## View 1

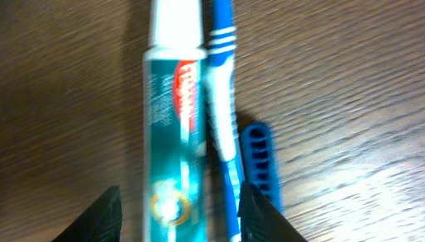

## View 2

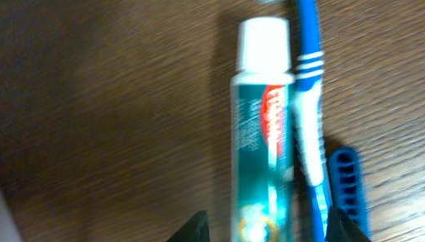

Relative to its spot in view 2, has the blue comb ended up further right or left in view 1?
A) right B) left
B
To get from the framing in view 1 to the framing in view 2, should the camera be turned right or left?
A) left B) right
A
